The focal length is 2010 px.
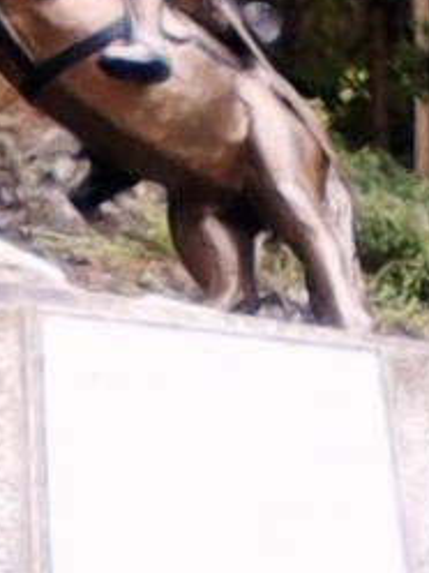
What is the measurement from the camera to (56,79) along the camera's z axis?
7.20 m

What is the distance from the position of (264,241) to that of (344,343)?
5419mm

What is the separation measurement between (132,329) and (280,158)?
1305 millimetres

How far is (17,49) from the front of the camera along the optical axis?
7.19 m

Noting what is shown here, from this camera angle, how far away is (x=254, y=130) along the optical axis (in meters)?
7.43

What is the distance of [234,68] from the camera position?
24.7 ft

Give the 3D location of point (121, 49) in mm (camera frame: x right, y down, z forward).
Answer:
(-329, -832, 7066)

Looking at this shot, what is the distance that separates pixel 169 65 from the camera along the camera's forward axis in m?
7.22

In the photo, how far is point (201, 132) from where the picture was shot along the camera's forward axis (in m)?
7.36

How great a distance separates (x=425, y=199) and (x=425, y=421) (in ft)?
24.1

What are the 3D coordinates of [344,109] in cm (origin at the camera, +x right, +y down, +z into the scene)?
(108, -147, 1673)

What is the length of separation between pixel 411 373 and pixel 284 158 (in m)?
1.07

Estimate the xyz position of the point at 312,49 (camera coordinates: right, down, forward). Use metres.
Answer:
(0.83, -2.01, 17.14)

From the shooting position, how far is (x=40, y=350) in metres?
6.19

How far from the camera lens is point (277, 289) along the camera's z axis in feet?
36.6

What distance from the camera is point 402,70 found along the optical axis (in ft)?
48.3

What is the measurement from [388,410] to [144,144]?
4.69 ft
